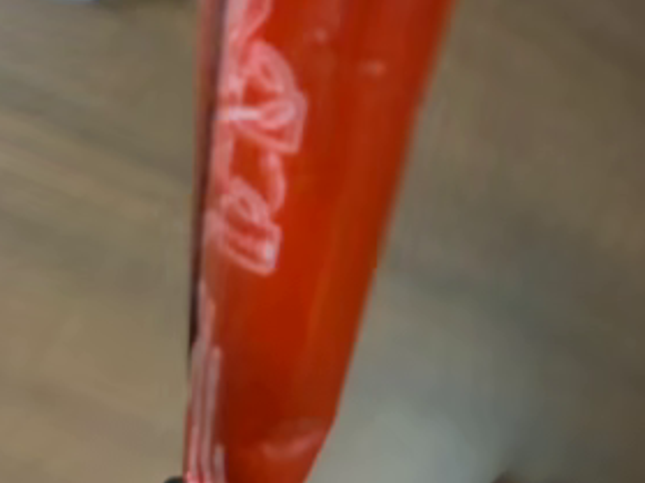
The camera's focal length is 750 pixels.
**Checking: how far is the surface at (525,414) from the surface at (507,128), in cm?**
The distance is about 12.9 cm.

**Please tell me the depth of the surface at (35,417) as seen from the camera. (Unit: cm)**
Somewhere near 28.2 cm.

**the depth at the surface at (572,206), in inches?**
Roughly 13.8 in from the viewpoint.

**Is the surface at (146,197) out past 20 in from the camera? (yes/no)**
no

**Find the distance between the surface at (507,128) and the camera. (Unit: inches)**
The depth is 13.3 in.

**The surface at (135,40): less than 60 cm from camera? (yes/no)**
yes

